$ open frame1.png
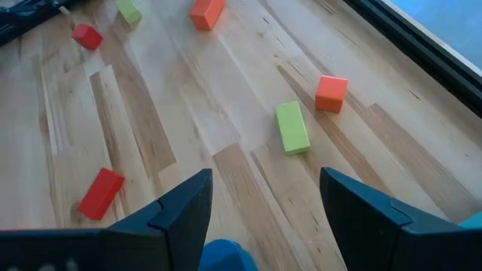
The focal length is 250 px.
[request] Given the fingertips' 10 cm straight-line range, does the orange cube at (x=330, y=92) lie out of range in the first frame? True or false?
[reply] true
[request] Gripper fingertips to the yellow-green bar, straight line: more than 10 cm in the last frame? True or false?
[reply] true
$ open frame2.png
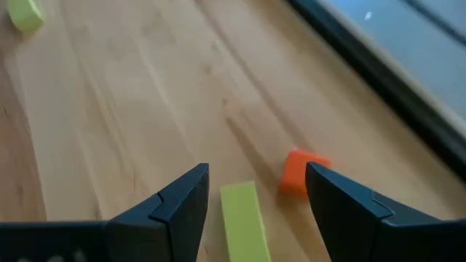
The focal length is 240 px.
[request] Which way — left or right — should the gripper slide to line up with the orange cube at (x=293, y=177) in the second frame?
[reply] right
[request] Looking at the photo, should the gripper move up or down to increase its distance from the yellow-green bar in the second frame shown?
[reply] up
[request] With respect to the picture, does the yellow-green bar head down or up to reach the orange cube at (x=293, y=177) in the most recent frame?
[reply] up
